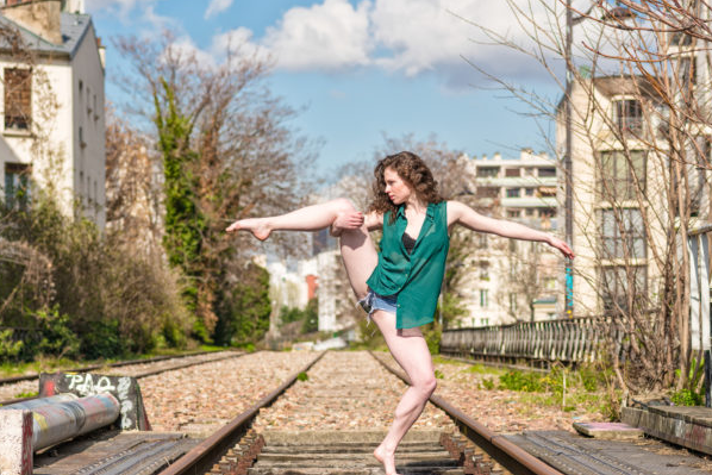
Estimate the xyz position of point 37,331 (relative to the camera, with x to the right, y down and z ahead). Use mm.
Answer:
(-7685, 2269, 26019)

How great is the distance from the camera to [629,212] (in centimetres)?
1050

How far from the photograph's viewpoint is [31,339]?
84.7 feet

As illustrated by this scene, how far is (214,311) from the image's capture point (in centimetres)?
5215

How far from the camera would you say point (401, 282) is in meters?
5.71

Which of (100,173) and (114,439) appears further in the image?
(100,173)

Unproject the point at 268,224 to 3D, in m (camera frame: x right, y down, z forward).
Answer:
(-0.45, -0.07, 5.59)

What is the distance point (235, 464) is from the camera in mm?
6704

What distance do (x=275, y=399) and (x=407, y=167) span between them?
883 centimetres

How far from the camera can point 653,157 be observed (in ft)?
33.0

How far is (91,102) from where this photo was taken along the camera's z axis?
155 feet

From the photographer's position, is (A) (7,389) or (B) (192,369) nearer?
(A) (7,389)

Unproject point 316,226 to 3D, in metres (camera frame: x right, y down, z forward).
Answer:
(-0.21, -0.06, 5.68)

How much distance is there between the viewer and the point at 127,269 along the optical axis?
33.5 m

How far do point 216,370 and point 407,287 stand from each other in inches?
747

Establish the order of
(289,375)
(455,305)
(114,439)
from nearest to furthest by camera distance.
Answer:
1. (114,439)
2. (289,375)
3. (455,305)

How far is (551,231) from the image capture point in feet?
44.0

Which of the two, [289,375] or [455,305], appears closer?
[289,375]

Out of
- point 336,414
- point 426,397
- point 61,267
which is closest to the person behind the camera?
point 426,397

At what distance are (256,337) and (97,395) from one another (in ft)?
178

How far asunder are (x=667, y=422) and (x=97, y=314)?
949 inches

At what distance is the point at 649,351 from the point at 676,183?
156cm

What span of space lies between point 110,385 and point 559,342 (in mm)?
11751
